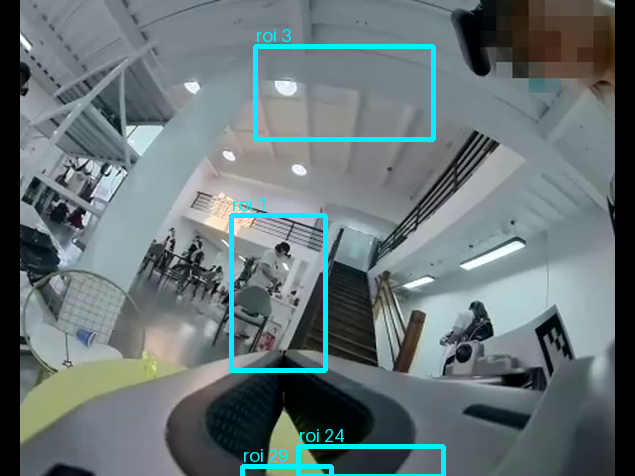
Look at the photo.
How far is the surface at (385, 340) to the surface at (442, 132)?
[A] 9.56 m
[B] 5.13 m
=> [B]
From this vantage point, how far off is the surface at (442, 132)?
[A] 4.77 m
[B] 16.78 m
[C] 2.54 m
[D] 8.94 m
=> [A]
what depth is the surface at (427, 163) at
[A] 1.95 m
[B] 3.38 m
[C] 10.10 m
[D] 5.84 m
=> [D]
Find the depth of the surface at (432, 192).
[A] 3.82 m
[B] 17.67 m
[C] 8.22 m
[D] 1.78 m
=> [A]
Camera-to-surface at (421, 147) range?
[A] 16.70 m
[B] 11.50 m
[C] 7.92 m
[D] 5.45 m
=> [D]
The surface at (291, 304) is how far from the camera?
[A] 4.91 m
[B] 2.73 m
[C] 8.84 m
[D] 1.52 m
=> [B]
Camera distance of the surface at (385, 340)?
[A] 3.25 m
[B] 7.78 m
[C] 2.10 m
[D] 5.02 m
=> [A]
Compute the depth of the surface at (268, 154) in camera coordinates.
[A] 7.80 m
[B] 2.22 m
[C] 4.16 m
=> [A]
